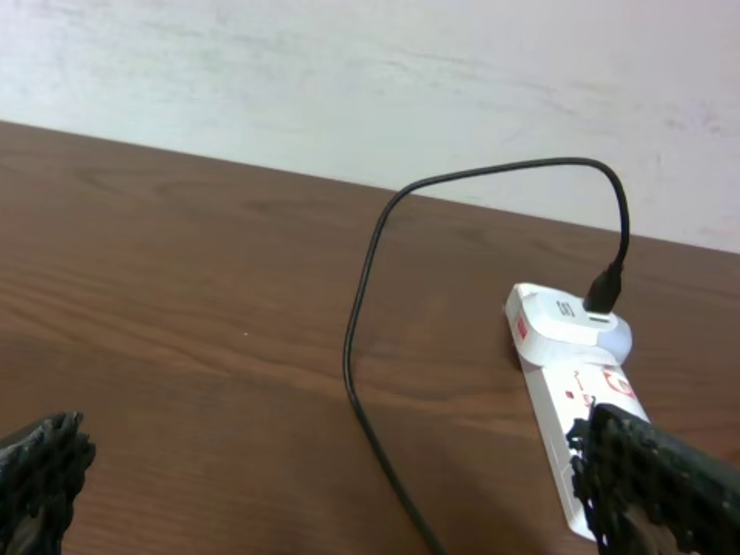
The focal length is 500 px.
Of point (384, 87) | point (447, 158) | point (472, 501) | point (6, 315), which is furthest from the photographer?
point (447, 158)

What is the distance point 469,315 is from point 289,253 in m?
0.163

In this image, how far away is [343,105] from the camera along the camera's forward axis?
22.46 inches

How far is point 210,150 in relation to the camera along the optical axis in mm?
595

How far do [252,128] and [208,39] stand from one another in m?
0.106

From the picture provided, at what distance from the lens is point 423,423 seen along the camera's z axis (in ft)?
1.004

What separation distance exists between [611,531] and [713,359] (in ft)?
1.367

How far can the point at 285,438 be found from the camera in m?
0.279

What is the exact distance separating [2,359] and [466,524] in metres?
0.286

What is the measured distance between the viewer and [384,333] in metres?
0.370

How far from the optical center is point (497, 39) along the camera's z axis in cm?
53.2

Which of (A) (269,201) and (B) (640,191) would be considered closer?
(A) (269,201)

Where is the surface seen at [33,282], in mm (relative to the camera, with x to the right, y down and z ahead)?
(-254, 4, 352)

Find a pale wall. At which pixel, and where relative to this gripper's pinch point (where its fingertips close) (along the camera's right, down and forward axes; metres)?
[326,77], offset (-0.040, -0.257, 0.459)

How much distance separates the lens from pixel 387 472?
272 millimetres

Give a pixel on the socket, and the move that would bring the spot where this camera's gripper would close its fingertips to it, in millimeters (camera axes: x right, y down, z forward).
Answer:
[569,319], offset (137, -7, 241)

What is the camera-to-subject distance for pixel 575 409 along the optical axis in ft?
1.026

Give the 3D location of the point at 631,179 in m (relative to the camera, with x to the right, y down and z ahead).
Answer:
(0.299, -0.113, 0.605)

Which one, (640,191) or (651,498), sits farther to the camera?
(640,191)

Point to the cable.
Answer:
[358,309]
